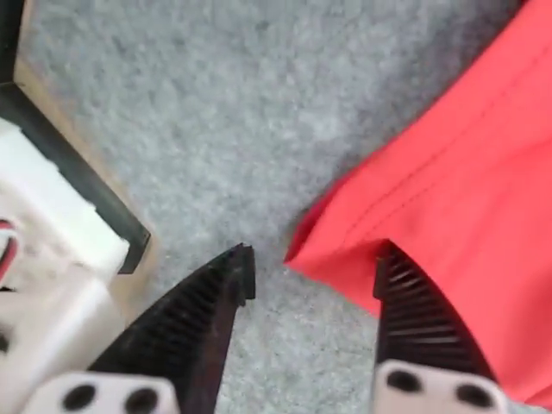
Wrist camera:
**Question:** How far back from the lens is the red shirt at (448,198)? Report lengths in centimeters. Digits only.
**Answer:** 11.4

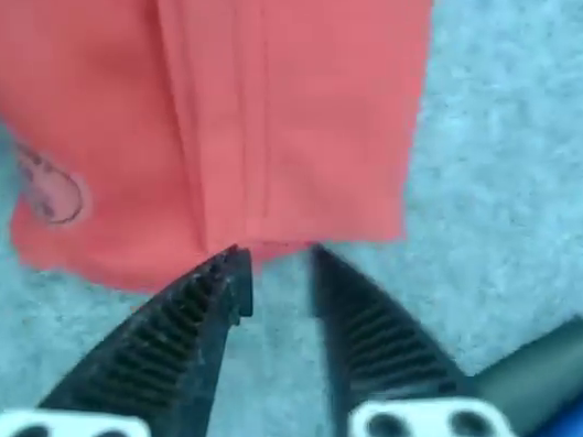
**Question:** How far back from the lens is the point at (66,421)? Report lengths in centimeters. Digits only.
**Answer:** 7.5

